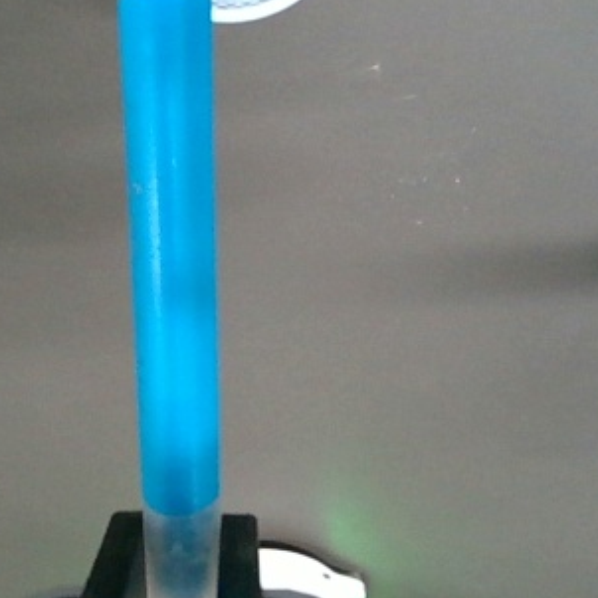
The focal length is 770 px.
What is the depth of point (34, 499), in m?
0.64
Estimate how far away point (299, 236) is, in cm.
46.4
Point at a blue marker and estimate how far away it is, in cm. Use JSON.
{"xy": [165, 4], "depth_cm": 11.7}
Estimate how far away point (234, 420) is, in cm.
57.1
